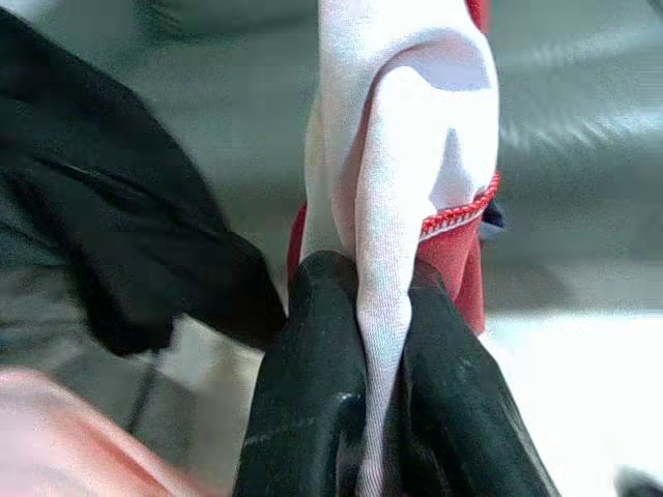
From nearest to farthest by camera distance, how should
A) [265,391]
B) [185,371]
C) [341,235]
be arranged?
[265,391]
[341,235]
[185,371]

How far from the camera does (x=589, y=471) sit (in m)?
0.67

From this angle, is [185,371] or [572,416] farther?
[185,371]

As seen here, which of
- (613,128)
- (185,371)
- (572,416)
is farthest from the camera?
(185,371)

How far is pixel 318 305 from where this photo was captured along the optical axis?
6.5 centimetres

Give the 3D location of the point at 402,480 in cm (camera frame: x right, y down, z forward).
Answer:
(1.0, 3.5, 6.3)

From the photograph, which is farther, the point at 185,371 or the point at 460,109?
the point at 185,371

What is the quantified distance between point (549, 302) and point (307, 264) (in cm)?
89.7

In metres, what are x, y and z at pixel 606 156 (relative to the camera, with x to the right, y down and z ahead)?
(0.352, -0.119, 0.540)

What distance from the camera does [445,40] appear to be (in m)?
0.07

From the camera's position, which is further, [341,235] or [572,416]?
[572,416]

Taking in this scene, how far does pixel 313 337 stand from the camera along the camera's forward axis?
0.06m

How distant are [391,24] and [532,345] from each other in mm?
864

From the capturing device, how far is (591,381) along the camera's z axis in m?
0.75

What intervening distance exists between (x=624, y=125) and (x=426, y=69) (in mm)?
614

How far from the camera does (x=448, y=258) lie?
0.09m

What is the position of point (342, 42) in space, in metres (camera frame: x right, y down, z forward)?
(0.001, -0.033, 0.068)

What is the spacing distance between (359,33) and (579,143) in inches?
23.12

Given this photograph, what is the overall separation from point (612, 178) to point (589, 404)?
413 millimetres

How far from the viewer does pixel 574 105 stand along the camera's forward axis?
587 mm

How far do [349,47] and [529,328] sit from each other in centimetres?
87.6

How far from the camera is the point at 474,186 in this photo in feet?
0.29

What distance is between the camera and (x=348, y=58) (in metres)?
0.07
